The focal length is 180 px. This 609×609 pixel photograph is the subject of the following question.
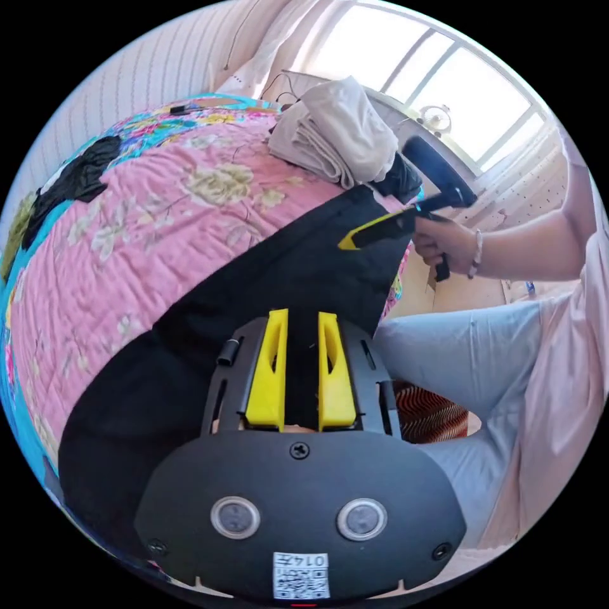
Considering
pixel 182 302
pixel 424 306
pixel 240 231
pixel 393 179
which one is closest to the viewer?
pixel 182 302

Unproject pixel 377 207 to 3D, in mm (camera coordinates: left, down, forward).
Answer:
(-240, -344, 507)

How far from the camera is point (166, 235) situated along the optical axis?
0.279 m

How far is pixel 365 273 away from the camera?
0.398 m

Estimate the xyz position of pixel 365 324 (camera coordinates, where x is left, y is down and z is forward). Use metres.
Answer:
(-0.127, 0.029, 0.367)

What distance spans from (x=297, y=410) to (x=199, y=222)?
16.21 inches

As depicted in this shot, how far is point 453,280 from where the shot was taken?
5.004 feet

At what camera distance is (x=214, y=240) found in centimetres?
31.1

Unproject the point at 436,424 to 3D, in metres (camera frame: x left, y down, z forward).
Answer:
(-0.388, 0.335, 0.381)

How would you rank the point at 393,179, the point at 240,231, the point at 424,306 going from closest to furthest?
the point at 240,231 < the point at 393,179 < the point at 424,306

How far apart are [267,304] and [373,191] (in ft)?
1.893

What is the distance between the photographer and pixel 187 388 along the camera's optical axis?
206mm

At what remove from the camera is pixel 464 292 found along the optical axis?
1.312 m

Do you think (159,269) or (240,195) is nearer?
(159,269)

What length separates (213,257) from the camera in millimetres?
298

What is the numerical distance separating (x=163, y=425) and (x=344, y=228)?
532 mm

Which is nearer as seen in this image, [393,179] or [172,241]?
[172,241]

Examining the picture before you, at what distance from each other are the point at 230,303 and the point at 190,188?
34.5cm

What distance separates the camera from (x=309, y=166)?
463mm

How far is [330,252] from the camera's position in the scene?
375 millimetres

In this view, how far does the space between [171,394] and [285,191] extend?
0.507m

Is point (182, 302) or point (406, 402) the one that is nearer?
point (182, 302)

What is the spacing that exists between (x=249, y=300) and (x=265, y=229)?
0.169 m
